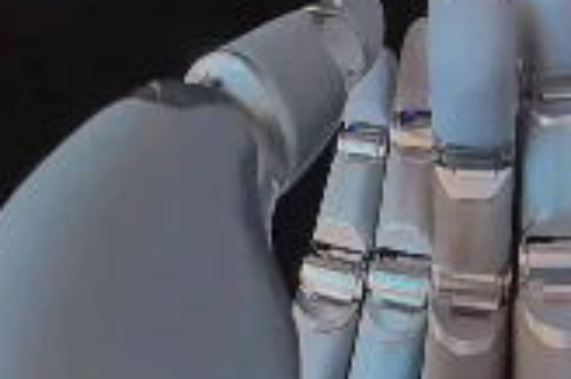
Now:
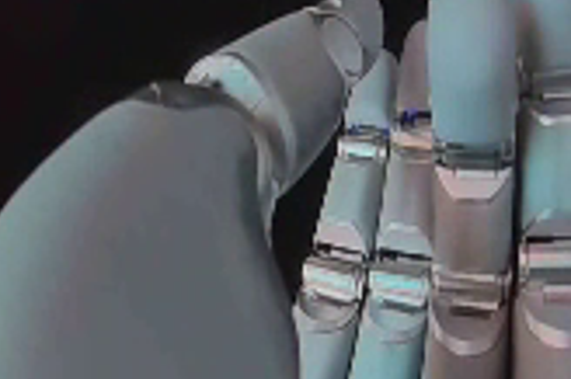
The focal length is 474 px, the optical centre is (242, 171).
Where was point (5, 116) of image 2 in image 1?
[18, 83]
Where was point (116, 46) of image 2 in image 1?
[129, 6]
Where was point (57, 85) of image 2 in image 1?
[70, 48]
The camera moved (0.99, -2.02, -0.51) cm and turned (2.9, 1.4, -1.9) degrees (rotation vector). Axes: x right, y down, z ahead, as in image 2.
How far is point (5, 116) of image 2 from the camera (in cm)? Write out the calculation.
Same point in image 1: (18, 83)
Lens distortion: too large to triangulate
Depth by eye ≈ 76.9 cm
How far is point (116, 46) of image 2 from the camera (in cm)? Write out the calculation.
Same point in image 1: (129, 6)
Lens distortion: too large to triangulate
Depth by eye ≈ 74.9 cm
